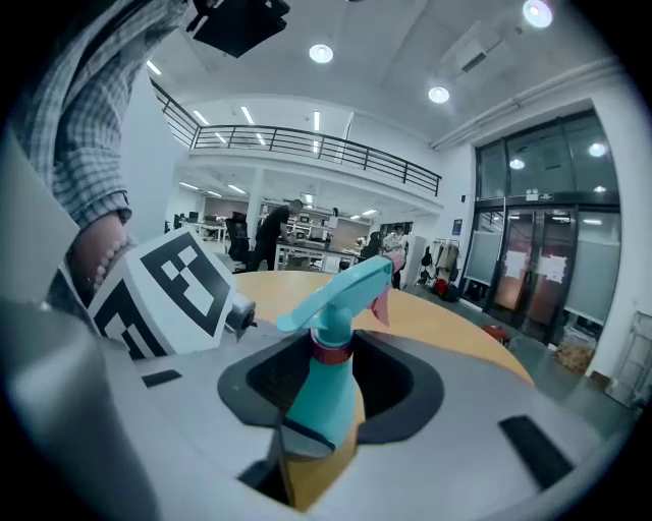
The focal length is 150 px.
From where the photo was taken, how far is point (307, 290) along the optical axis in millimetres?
590

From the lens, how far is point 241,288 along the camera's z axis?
0.47 metres

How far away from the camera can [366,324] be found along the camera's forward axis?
404 mm

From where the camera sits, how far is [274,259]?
2159mm

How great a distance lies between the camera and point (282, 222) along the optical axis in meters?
2.01
